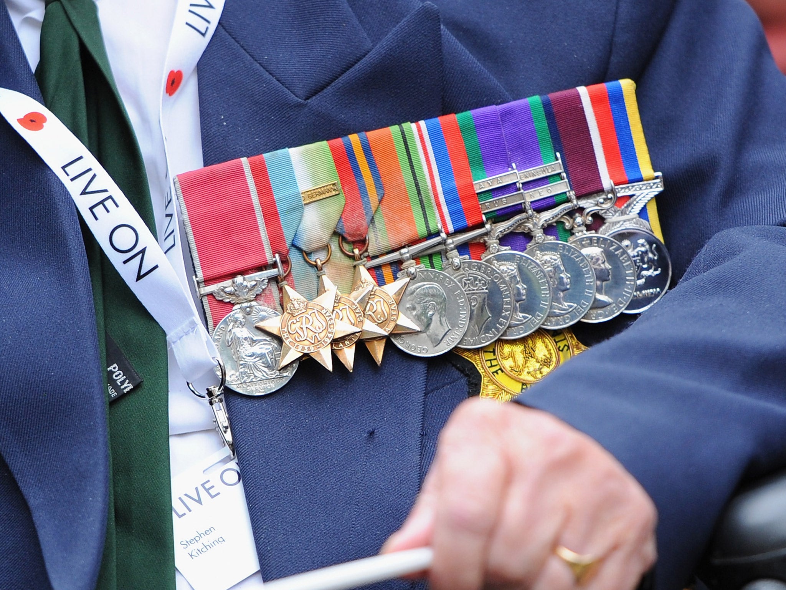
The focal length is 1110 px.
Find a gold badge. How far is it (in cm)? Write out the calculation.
Position in the image: (519, 361)
Edges: (480, 375), (579, 342)
Span in pixels = √((579 − 480)² + (375 − 342)²) = 104 px
True span ≈ 4.3 cm
Depth = focal length × true span / span in pixels = 1110 × 4.3 / 104 = 45.9 cm
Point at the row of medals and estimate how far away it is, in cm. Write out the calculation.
Position in the image: (457, 304)
Edges: (218, 351), (668, 263)
Span in pixels = √((668 − 218)² + (351 − 263)²) = 459 px
True span ≈ 19.0 cm
Depth = focal length × true span / span in pixels = 1110 × 19.0 / 459 = 45.9 cm
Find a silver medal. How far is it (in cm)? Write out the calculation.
Position in the image: (248, 340)
Edges: (236, 277), (261, 394)
Span in pixels = √((261 − 236)² + (394 − 277)²) = 120 px
True span ≈ 4.7 cm
Depth = focal length × true span / span in pixels = 1110 × 4.7 / 120 = 43.5 cm
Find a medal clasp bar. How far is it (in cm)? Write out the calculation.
Position in the image: (246, 277)
Edges: (197, 289), (284, 270)
Span in pixels = √((284 − 197)² + (289 − 270)²) = 89 px
True span ≈ 3.6 cm
Depth = focal length × true span / span in pixels = 1110 × 3.6 / 89 = 44.9 cm
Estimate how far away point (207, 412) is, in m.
0.448
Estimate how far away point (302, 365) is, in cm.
44.4
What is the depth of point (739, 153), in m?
0.486
